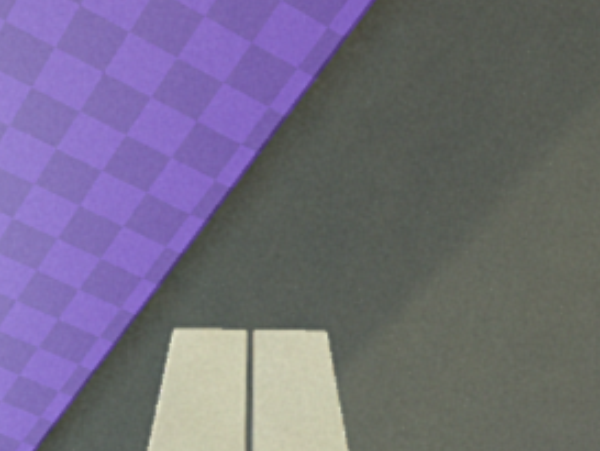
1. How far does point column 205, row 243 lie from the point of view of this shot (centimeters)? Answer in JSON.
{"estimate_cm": 82.3}
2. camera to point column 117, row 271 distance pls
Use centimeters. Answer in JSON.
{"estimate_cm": 38.0}
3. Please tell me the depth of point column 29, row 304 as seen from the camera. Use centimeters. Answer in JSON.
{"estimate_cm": 38.8}
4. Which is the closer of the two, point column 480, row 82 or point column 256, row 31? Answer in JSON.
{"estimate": "point column 256, row 31"}
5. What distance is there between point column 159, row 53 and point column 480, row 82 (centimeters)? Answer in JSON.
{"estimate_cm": 25.5}
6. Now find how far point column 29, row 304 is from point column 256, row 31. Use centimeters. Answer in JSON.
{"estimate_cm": 13.3}
